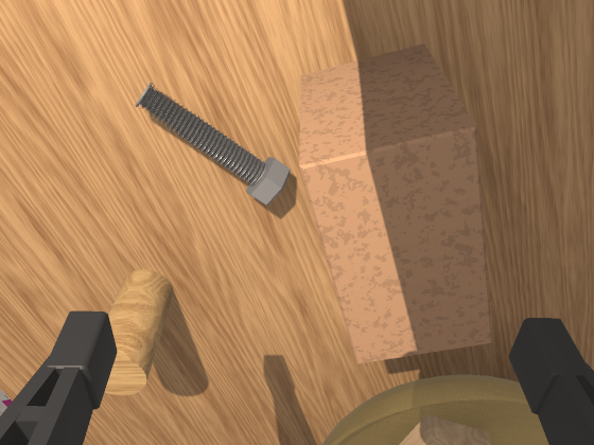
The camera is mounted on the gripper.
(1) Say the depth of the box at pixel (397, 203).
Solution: 16cm.
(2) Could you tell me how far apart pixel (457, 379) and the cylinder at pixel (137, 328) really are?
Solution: That's roughly 16cm.
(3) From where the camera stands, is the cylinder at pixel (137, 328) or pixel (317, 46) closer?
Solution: Pixel (317, 46) sits closer.
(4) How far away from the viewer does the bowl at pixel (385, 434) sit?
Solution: About 34cm.
